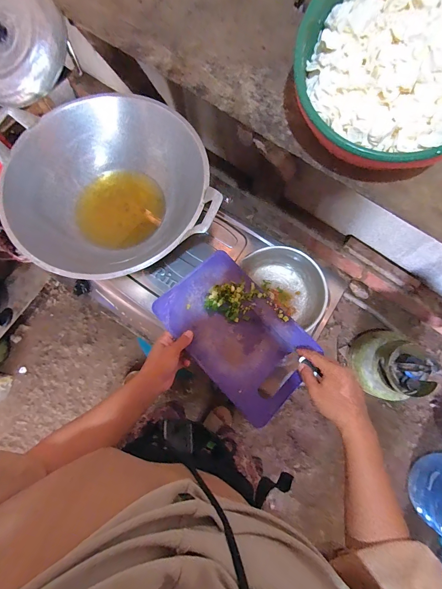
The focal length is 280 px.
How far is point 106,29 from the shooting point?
0.587 metres

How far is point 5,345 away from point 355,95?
4.900 feet

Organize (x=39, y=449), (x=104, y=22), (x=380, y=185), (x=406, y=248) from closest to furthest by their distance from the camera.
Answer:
1. (x=39, y=449)
2. (x=380, y=185)
3. (x=104, y=22)
4. (x=406, y=248)

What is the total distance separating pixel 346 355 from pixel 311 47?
1118 mm

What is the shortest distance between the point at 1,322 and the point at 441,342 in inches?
71.16

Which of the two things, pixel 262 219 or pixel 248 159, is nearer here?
pixel 248 159

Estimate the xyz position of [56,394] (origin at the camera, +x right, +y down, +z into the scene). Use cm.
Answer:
(-71.2, 43.1, 122.3)

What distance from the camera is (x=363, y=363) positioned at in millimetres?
1093

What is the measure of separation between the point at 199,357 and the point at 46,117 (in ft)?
2.090

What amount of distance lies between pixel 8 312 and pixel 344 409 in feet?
4.110

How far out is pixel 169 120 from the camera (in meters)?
0.571

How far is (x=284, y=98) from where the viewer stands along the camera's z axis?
0.569 m

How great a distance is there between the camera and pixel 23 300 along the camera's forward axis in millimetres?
1145

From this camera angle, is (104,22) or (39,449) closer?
(39,449)

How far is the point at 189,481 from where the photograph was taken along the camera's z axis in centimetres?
26.5

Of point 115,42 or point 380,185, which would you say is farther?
point 115,42

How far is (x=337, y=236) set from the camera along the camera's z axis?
123.7cm

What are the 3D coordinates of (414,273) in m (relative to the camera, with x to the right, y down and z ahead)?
(0.779, -0.089, 1.167)

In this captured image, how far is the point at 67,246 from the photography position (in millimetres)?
622

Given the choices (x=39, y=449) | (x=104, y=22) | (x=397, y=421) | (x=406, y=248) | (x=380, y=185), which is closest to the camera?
(x=39, y=449)

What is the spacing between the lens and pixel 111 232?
2.246 feet

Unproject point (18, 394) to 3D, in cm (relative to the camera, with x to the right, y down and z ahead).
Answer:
(-87.1, 42.6, 121.1)

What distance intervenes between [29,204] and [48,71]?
0.297 metres
